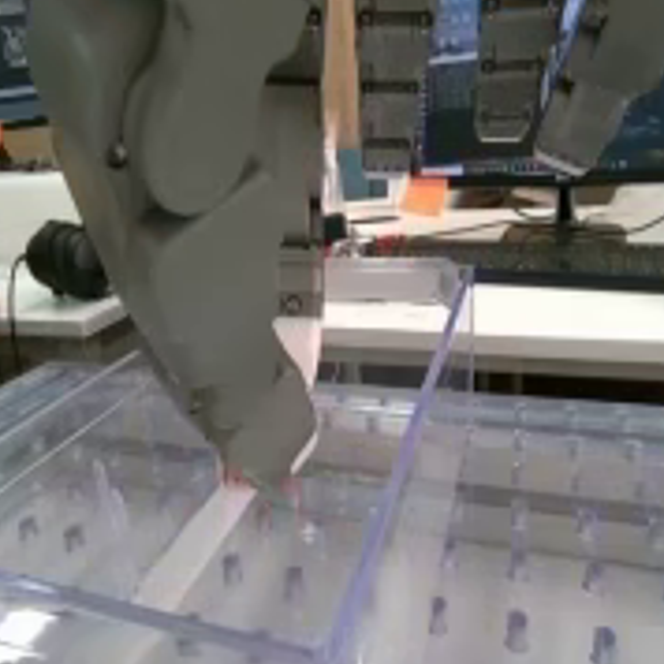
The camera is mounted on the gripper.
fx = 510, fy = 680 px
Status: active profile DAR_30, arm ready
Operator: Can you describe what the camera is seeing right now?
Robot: Grey robotic fingers reach down over clear plastic containers with rows of small pegs or bumps showing in them. Behind them is a white desk with a keyboard, a monitor and an orange piece of paper. A black rounded object with a cable sits on the desk at the left.
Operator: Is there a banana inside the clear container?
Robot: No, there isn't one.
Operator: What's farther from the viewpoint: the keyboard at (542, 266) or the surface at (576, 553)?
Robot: the keyboard at (542, 266)
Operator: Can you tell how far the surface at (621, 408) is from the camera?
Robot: 25.4cm
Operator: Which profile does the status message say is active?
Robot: The active profile is DAR_30.
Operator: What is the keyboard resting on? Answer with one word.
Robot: Desk
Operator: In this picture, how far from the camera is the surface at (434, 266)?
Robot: 24.2cm
